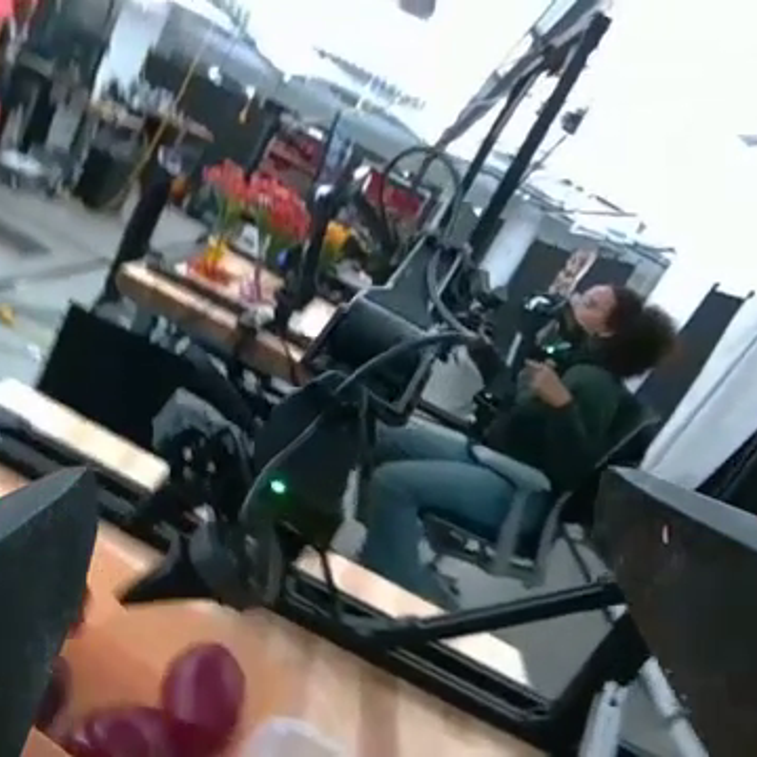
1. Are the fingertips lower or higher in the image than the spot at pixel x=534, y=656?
Higher
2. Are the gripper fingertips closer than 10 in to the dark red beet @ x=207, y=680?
No
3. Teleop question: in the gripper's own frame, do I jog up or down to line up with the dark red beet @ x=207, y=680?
Down
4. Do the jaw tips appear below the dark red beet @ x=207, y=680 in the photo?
No
